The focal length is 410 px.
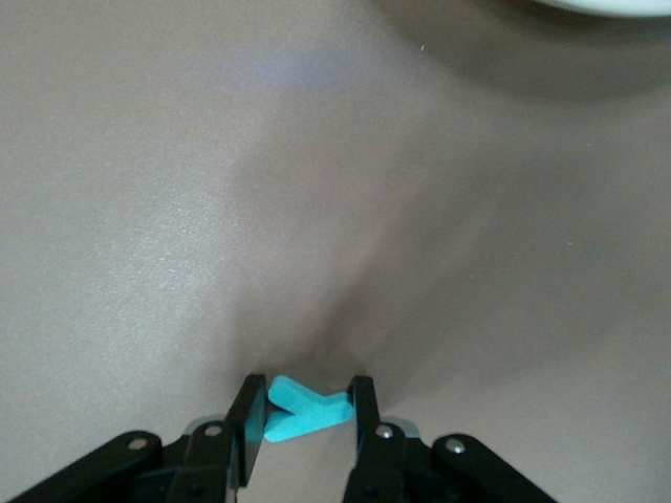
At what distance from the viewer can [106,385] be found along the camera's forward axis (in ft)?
0.509

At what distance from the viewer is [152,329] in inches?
6.01

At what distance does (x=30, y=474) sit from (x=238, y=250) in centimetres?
12.3

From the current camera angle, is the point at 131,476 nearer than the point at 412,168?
Yes

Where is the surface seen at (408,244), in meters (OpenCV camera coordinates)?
(0.026, -0.003, 0.151)

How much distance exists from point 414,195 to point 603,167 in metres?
0.071

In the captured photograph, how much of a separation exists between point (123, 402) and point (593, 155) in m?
0.201

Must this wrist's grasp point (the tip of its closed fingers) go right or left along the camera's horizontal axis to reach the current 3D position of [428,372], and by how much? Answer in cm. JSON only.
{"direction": "right", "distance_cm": 4.6}

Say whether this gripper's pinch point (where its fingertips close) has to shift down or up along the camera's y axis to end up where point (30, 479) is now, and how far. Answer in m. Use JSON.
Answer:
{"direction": "down", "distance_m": 0.030}

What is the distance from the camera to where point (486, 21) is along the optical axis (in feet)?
0.458

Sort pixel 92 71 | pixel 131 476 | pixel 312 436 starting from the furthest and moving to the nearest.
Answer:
pixel 312 436 → pixel 92 71 → pixel 131 476

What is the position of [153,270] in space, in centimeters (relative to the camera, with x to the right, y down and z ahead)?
(-6.8, 0.7, 15.0)

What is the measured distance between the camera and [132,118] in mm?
142

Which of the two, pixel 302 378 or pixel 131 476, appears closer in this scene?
pixel 131 476

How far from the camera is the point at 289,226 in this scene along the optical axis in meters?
0.149

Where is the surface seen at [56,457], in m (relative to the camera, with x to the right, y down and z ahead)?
(-0.111, 0.081, 0.159)

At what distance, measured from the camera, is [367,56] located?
141mm

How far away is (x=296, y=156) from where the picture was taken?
146 mm

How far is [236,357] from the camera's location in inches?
6.10

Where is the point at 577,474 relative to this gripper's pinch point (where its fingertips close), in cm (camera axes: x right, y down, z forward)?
(11.0, 3.2, 0.2)

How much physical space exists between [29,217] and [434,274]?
0.150 m

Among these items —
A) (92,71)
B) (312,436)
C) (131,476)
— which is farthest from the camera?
(312,436)

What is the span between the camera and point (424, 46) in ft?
0.463

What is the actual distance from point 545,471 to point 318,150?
0.519ft

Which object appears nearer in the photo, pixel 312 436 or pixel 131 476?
pixel 131 476

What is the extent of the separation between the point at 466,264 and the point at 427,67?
0.238 ft

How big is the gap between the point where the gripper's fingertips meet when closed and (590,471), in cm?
11.9
